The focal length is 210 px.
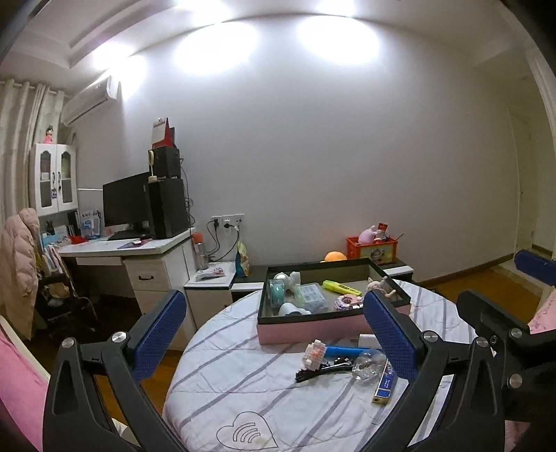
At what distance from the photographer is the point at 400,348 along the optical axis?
2.52 inches

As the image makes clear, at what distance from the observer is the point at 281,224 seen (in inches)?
58.77

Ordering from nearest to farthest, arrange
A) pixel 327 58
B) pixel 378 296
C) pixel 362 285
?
pixel 378 296, pixel 362 285, pixel 327 58

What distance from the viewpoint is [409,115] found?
1293 millimetres

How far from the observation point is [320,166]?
1.409 metres

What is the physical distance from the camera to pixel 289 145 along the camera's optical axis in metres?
1.389

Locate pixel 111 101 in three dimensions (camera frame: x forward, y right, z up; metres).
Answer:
(1.308, -1.523, 1.205)

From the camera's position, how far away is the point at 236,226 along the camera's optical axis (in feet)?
4.885

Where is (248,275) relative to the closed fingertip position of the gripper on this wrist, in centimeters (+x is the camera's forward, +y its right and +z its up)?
(124.8, -16.2, -27.5)

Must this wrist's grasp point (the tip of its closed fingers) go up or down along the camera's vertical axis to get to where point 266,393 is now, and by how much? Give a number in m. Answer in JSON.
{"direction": "down", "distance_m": 0.185}

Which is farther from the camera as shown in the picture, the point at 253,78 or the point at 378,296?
the point at 253,78

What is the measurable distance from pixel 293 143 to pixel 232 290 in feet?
3.389

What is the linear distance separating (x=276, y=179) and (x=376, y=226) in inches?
32.24

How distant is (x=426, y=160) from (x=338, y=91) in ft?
2.934

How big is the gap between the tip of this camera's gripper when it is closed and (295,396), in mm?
204

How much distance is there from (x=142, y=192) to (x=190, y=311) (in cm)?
88.5

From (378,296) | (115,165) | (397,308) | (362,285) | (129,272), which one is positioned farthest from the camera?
(115,165)

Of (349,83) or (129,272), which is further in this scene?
(349,83)

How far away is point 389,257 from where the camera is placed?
1293 millimetres

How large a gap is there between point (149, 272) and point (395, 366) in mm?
1210

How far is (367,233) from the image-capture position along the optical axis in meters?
1.328

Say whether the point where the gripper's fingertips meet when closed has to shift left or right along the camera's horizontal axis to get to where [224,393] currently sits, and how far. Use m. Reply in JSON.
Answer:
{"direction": "left", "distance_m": 0.066}

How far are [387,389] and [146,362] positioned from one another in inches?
10.87

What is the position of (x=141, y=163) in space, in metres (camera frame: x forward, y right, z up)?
(1.440, -1.066, 0.524)

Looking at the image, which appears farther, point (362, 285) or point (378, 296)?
point (362, 285)

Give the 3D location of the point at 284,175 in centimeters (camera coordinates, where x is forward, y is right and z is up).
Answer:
(142.8, 8.0, 36.6)

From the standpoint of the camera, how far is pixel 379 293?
9.5cm
